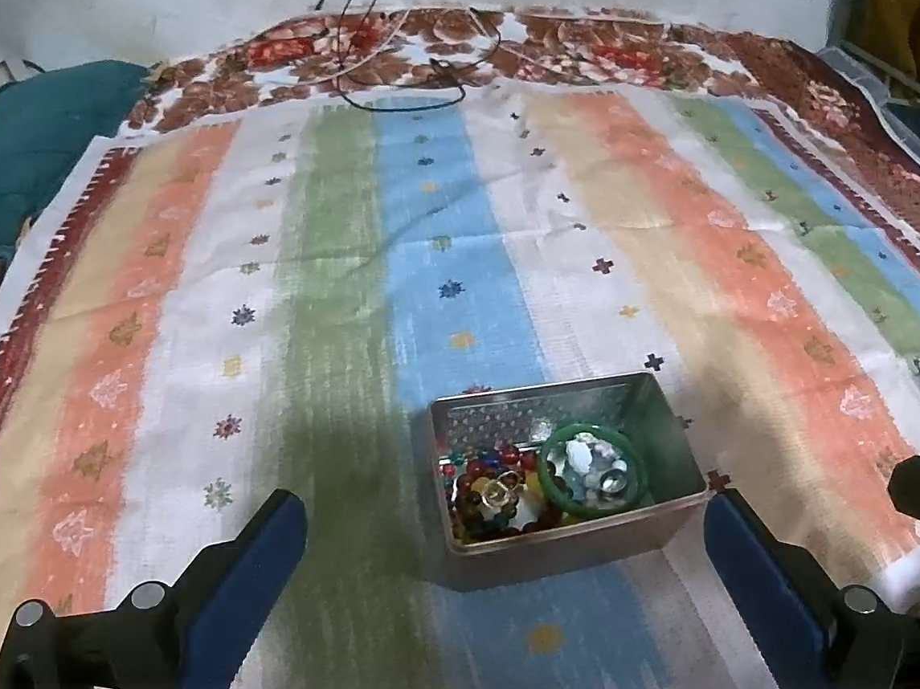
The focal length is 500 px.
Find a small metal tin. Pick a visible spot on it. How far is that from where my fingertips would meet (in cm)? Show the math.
Where the fingertips would meet: at (503, 487), depth ≈ 13.1 cm
Small metal tin: at (631, 403), depth ≈ 31.6 cm
Ahead = object depth - fingertip depth = 31.6 - 13.1 = 18.5 cm
Right of the fingertips ≈ 8.4 cm
Down from the fingertips ≈ -0.6 cm
Distance = √(ahead² + right² + down²) = √(18.5² + 8.4² + (-0.6)²) = 20.3 cm
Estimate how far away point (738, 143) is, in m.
0.699
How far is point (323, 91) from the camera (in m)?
0.698
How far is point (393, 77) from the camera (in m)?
0.740
